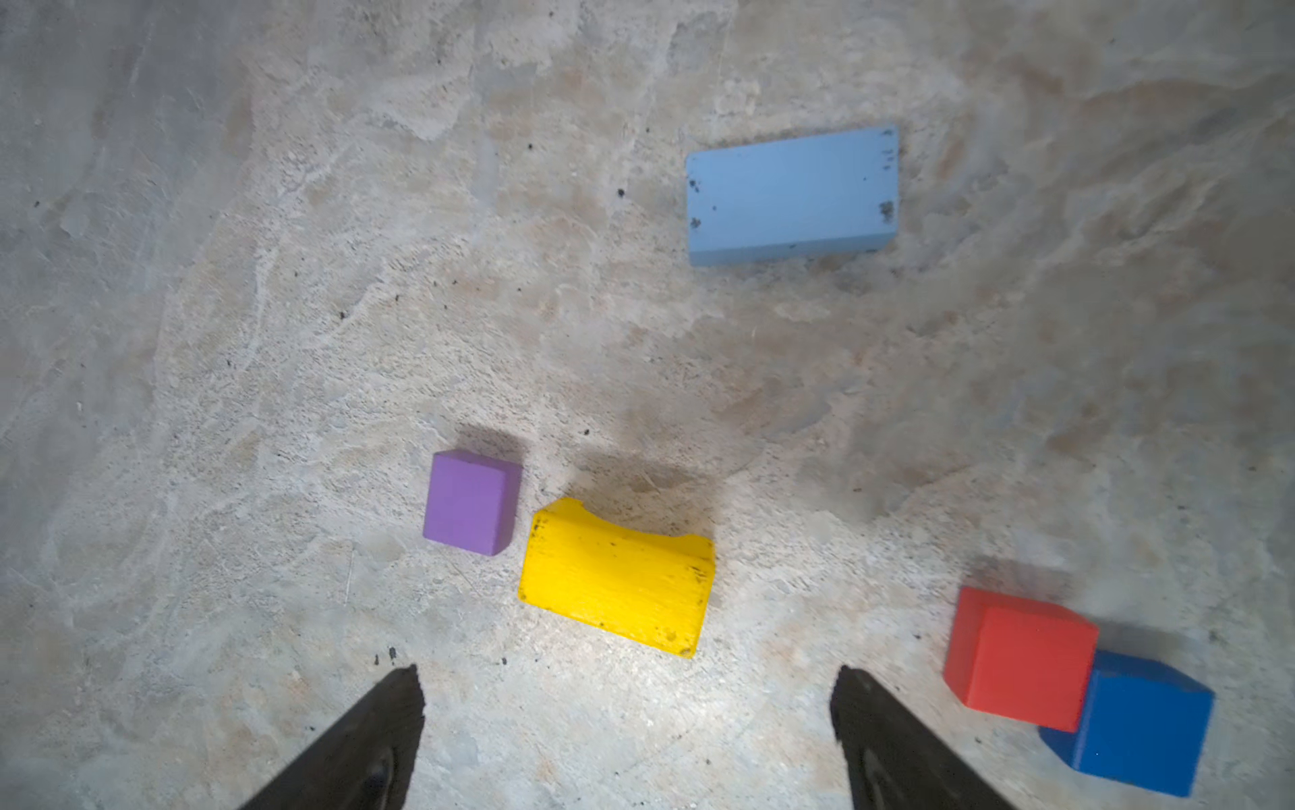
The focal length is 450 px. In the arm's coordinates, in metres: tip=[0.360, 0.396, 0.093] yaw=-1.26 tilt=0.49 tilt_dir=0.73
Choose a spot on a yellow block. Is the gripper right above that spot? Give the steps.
Yellow block: pixel (627, 580)
Where the gripper would land: (650, 612)
Offset right in the image ≈ -0.007 m
Offset up in the image ≈ 0.008 m
Image right, in the arm's axes = (cos(yaw), sin(yaw)) = (cos(-1.26), sin(-1.26)) = (0.306, -0.952)
Image up, in the arm's axes = (-sin(yaw), cos(yaw)) = (0.952, 0.306)
Move = offset right · image right + offset up · image up = -0.007 · (0.306, -0.952) + 0.008 · (0.952, 0.306) = (0.005, 0.009) m
Goal = tip + move = (0.360, 0.396) + (0.005, 0.009) = (0.365, 0.405) m
Distance to move = √(0.005² + 0.009²) = 0.010 m
Lined up (within 0.02 m)? 0.010 < 0.02, so yes
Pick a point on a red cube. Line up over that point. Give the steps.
Red cube: pixel (1022, 645)
Where the gripper would land: (650, 612)
Offset right in the image ≈ 0.108 m
Offset up in the image ≈ -0.007 m
Image right, in the arm's axes = (cos(yaw), sin(yaw)) = (cos(-1.26), sin(-1.26)) = (0.306, -0.952)
Image up, in the arm's axes = (-sin(yaw), cos(yaw)) = (0.952, 0.306)
Move = offset right · image right + offset up · image up = 0.108 · (0.306, -0.952) + (-0.007) · (0.952, 0.306) = (0.026, -0.105) m
Goal = tip + move = (0.360, 0.396) + (0.026, -0.105) = (0.386, 0.291) m
Distance to move = √(0.026² + (-0.105)²) = 0.108 m
Lined up already (within 0.02 m)? 0.108 ≥ 0.02, so no
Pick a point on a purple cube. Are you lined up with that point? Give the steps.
Purple cube: pixel (474, 487)
Where the gripper would land: (650, 612)
Offset right in the image ≈ -0.064 m
Offset up in the image ≈ 0.033 m
Image right, in the arm's axes = (cos(yaw), sin(yaw)) = (cos(-1.26), sin(-1.26)) = (0.306, -0.952)
Image up, in the arm's axes = (-sin(yaw), cos(yaw)) = (0.952, 0.306)
Move = offset right · image right + offset up · image up = -0.064 · (0.306, -0.952) + 0.033 · (0.952, 0.306) = (0.012, 0.071) m
Goal = tip + move = (0.360, 0.396) + (0.012, 0.071) = (0.372, 0.467) m
Distance to move = √(0.012² + 0.071²) = 0.072 m
Lined up (within 0.02 m)? 0.072 ≥ 0.02, so no
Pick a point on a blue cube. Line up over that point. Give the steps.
Blue cube: pixel (1140, 738)
Where the gripper would land: (650, 612)
Offset right in the image ≈ 0.139 m
Offset up in the image ≈ -0.030 m
Image right, in the arm's axes = (cos(yaw), sin(yaw)) = (cos(-1.26), sin(-1.26)) = (0.306, -0.952)
Image up, in the arm's axes = (-sin(yaw), cos(yaw)) = (0.952, 0.306)
Move = offset right · image right + offset up · image up = 0.139 · (0.306, -0.952) + (-0.030) · (0.952, 0.306) = (0.014, -0.142) m
Goal = tip + move = (0.360, 0.396) + (0.014, -0.142) = (0.374, 0.254) m
Distance to move = √(0.014² + (-0.142)²) = 0.143 m
Lined up already (within 0.02 m)? 0.143 ≥ 0.02, so no
